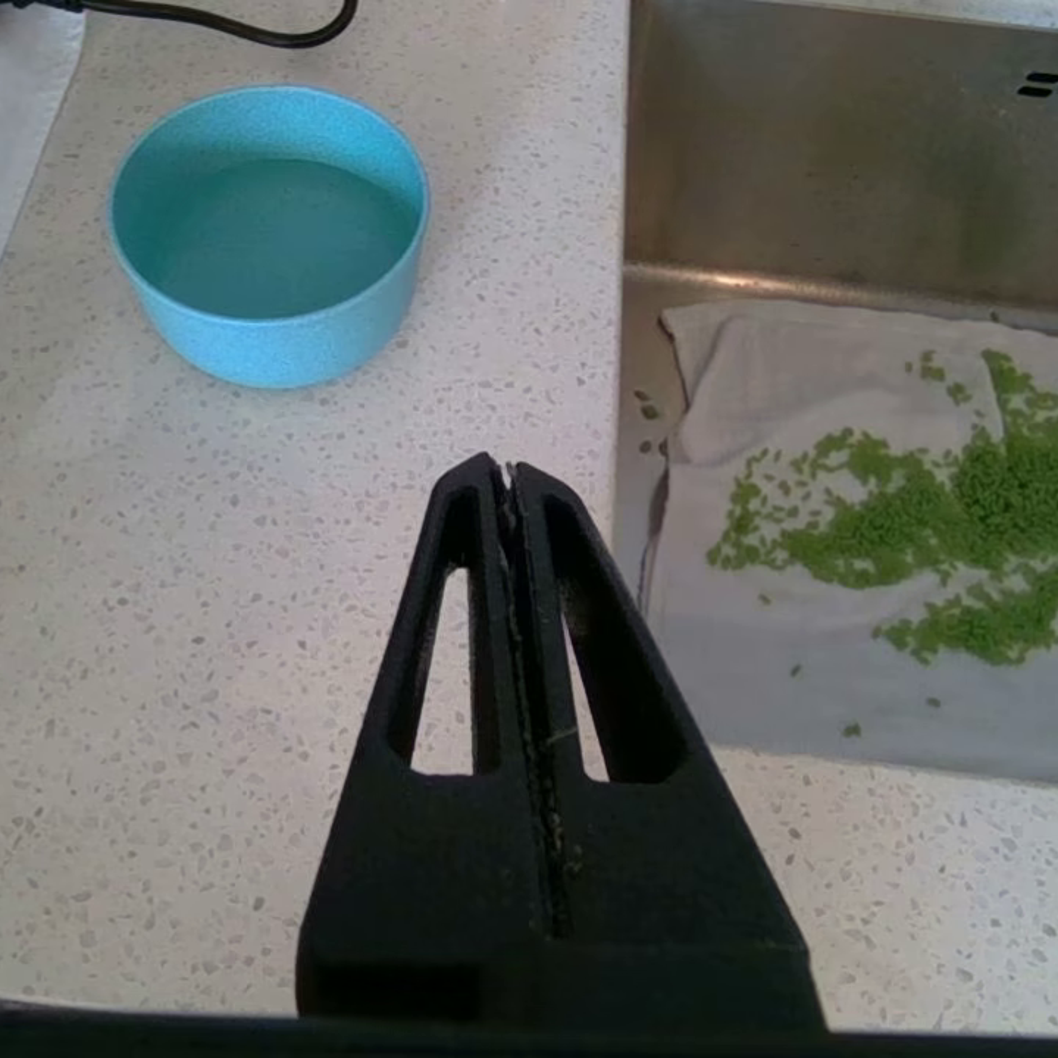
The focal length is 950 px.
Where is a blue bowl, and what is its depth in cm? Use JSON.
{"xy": [271, 196], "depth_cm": 38.1}
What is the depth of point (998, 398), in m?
0.66
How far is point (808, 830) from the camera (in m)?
0.30
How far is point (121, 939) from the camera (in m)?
0.29
